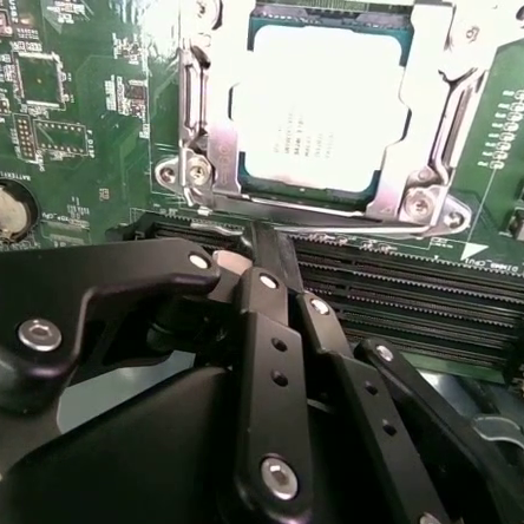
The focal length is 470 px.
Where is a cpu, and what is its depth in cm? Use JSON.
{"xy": [319, 112], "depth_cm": 13.2}
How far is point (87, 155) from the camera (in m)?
0.167
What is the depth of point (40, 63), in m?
0.153
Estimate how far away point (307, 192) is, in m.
0.147
